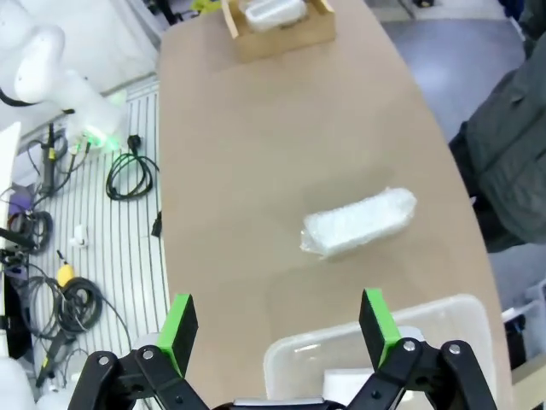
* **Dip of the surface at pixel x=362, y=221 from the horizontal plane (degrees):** 3
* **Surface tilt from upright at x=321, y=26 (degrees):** 1
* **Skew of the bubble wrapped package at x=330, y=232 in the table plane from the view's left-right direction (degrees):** 16
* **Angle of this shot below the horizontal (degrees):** 69
